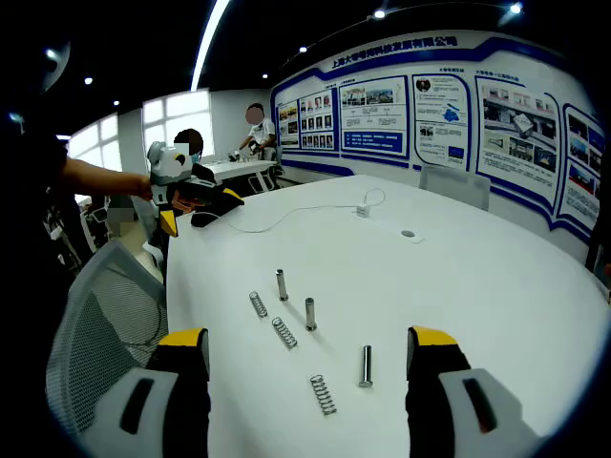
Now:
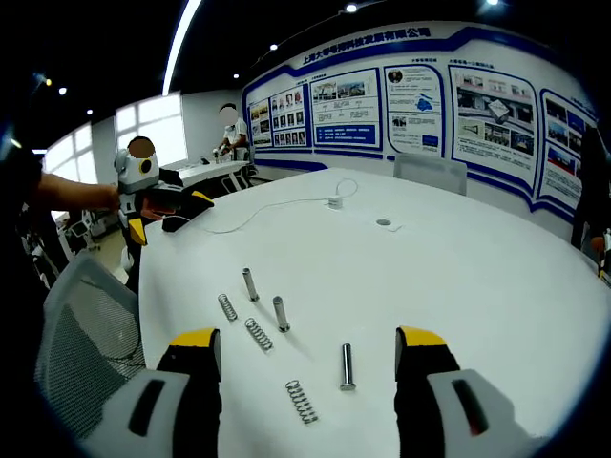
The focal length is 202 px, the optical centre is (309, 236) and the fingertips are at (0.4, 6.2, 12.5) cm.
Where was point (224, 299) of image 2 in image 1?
[255, 296]
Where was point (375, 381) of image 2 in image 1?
[390, 381]
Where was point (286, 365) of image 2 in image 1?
[310, 362]
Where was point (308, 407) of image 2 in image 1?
[329, 400]
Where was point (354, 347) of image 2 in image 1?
[374, 349]
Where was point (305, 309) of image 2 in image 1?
[332, 311]
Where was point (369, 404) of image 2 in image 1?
[385, 400]
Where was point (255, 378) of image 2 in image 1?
[280, 372]
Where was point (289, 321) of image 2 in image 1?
[316, 321]
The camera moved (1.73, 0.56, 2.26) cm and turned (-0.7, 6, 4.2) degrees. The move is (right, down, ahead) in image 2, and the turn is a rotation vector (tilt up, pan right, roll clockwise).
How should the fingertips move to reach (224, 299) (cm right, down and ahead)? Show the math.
In image 1: (255, 296)
Lens distortion: too large to triangulate
Depth ~ 29.3 cm
Right of the camera ~ -13.5 cm
Down from the camera ~ 10.0 cm
From the fingertips = (right, down, depth) - fingertips = (-13.5, 10.0, 29.3) - (0.4, 6.2, 12.5) = (-13.9, 3.8, 16.8) cm
Between the fingers? no
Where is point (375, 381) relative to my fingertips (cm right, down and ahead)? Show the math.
In image 1: (390, 381)
Lens distortion: too large to triangulate
Depth ~ 17.2 cm
Right of the camera ~ 7.4 cm
Down from the camera ~ 16.0 cm
From the fingertips = (right, down, depth) - fingertips = (7.4, 16.0, 17.2) - (0.4, 6.2, 12.5) = (7.0, 9.8, 4.7) cm
Between the fingers? no
